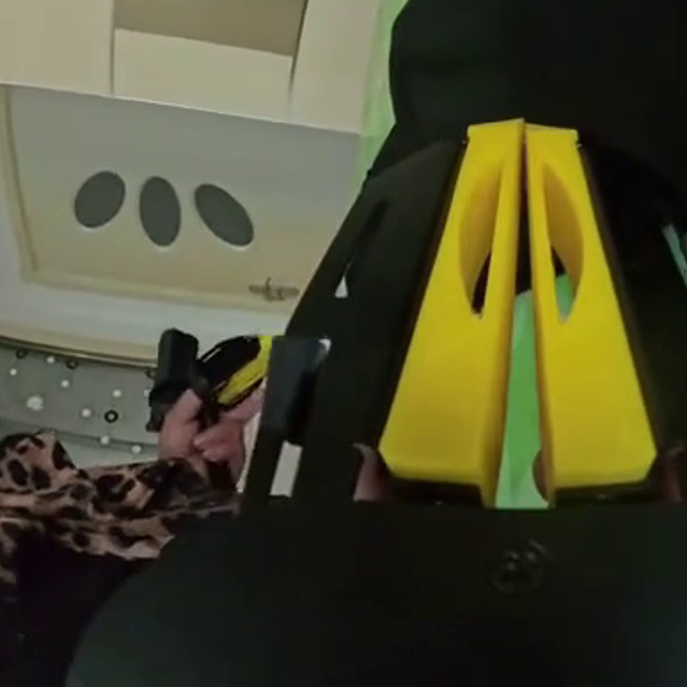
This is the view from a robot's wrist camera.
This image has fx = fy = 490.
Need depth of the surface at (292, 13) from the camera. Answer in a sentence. Seen from the camera, the surface at (292, 13) lies at a depth of 898 mm.
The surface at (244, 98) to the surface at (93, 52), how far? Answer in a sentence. As the crow flies, the surface at (244, 98) to the surface at (93, 52) is 374 mm.
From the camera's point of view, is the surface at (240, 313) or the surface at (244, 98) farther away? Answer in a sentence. Comparing the surface at (240, 313) and the surface at (244, 98), the more distant object is the surface at (240, 313).
